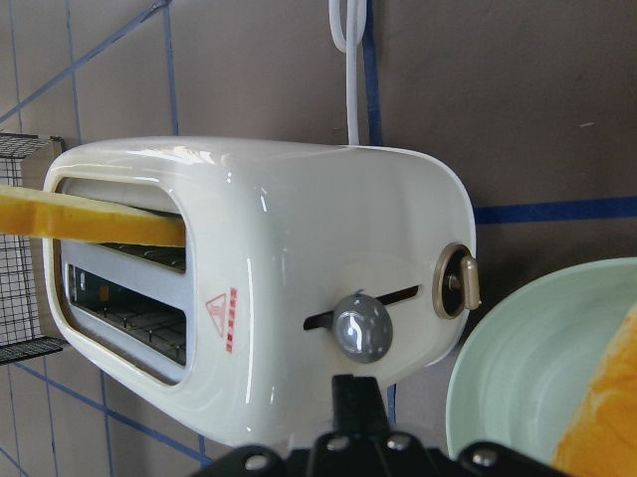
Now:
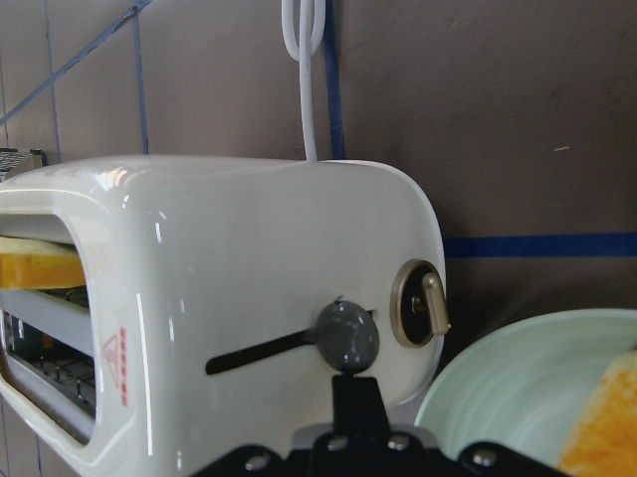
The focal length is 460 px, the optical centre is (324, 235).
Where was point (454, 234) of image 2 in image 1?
[484, 203]
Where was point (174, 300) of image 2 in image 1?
[281, 236]
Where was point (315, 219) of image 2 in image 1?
[380, 178]
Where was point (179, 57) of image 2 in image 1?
[213, 45]
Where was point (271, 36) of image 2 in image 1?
[309, 26]
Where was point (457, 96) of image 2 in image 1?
[490, 80]
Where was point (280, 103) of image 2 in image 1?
[316, 88]
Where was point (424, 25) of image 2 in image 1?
[460, 16]
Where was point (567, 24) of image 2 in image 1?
[593, 16]
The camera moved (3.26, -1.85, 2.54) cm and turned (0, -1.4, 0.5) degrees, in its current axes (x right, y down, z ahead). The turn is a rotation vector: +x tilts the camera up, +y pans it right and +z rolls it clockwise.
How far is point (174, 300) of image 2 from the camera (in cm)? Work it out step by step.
In image 1: (281, 236)
Lens distortion: small
With the camera's turn undone = (281, 236) rotated by (0, 1.4, -0.5) degrees = (292, 236)
Parallax in x = 292 - 174 = 118 px
Pixels from centre = 292 - 324 = -32 px
Depth = (focal length × move right - pixels from centre × move ahead) / parallax = (460 × 3.26 - (-32) × 2.54) / 118 = (1499.6 - (-81.28)) / 118 = 1580.88 / 118 = 13.4 cm
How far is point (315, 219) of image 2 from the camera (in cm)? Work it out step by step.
In image 1: (380, 178)
Lens distortion: small
With the camera's turn undone = (380, 178) rotated by (0, 1.4, -0.5) degrees = (391, 177)
Parallax in x = 391 - 315 = 76 px
Pixels from centre = 391 - 324 = 67 px
Depth = (focal length × move right - pixels from centre × move ahead) / parallax = (460 × 3.26 - 67 × 2.54) / 76 = (1499.6 - 170.18) / 76 = 1329.42 / 76 = 17.5 cm
